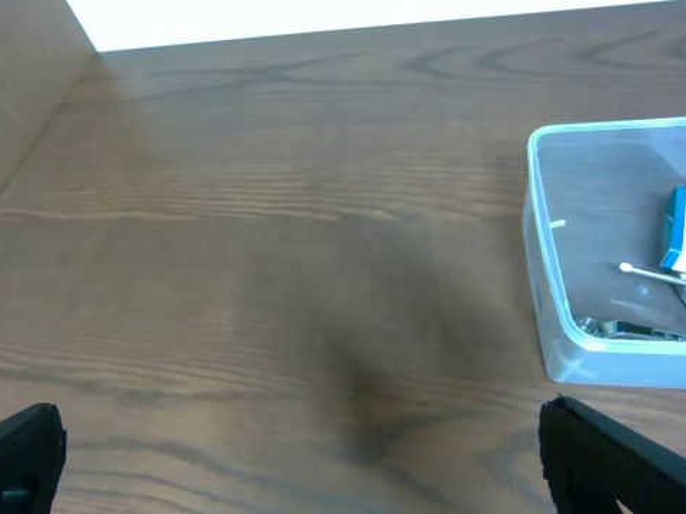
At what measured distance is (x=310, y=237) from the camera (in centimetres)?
46.5

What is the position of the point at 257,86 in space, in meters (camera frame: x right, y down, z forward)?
(-0.117, -0.233, 0.626)

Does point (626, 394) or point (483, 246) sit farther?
point (483, 246)

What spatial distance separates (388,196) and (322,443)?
0.820 ft

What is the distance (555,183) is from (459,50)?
282mm

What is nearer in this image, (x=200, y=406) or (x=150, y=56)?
(x=200, y=406)

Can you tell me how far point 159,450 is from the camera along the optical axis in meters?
0.365

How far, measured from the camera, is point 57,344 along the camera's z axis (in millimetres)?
433

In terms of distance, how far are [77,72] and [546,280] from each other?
2.451 feet

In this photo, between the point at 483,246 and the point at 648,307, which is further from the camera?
the point at 483,246

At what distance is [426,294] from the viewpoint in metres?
0.414

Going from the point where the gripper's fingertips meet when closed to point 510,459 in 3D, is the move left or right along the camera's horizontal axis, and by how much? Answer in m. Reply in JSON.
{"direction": "right", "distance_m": 0.124}

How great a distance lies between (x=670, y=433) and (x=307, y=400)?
258 mm

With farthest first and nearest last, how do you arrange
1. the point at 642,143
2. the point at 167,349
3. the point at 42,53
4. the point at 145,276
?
the point at 42,53 > the point at 145,276 > the point at 167,349 > the point at 642,143

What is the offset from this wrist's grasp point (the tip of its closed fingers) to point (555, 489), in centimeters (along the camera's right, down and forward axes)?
(4.8, 1.2, -0.2)

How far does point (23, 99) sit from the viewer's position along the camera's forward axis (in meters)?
0.612

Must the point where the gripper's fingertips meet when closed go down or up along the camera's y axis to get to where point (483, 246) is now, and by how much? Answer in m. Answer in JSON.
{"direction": "up", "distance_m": 0.044}

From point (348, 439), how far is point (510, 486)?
11.7 cm

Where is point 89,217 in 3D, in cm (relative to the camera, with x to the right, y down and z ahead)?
(-29.9, -4.6, 52.7)

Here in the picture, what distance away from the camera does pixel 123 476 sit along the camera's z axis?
1.171 feet

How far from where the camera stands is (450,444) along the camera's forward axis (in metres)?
0.342

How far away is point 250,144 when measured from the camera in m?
0.558

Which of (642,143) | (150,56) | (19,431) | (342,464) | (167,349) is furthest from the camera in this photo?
(150,56)

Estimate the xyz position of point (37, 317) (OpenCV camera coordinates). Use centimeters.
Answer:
(-31.3, 6.2, 45.5)

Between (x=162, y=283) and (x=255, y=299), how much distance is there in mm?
104

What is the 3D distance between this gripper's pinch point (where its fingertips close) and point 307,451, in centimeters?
28.2

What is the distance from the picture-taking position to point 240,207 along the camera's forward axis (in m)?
0.501
